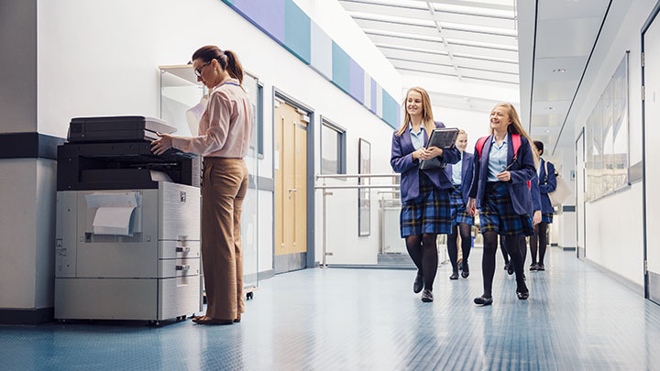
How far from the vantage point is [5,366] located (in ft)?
7.72

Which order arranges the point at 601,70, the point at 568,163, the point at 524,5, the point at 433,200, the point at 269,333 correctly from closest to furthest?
the point at 269,333, the point at 433,200, the point at 524,5, the point at 601,70, the point at 568,163

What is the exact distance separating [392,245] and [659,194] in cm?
385

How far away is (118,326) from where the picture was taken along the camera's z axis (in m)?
3.31

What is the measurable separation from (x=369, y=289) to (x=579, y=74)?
14.9 ft

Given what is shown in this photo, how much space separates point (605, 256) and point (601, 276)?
709 millimetres

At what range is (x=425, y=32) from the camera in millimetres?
10969

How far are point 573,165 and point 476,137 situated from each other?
118 inches

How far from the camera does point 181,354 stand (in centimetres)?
256

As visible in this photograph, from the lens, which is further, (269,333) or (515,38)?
(515,38)

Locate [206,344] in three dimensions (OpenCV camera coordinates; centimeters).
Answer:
(-51, 67, 277)

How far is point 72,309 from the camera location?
3.34m

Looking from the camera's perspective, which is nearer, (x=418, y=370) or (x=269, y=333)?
(x=418, y=370)

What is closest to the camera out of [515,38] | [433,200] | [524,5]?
[433,200]

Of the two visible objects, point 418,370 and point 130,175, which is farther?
point 130,175

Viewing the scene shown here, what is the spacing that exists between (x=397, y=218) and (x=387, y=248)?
1.25 feet

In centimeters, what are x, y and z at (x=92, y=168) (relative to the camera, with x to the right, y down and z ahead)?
(-124, -9, 347)

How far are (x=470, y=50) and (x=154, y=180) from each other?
31.0 feet

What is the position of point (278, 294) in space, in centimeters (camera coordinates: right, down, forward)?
(-38, 80, 486)

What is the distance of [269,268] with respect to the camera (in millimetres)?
6277

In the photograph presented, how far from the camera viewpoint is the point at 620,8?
5.45 metres

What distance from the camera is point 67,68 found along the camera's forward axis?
11.7 feet

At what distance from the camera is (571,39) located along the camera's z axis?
651 cm
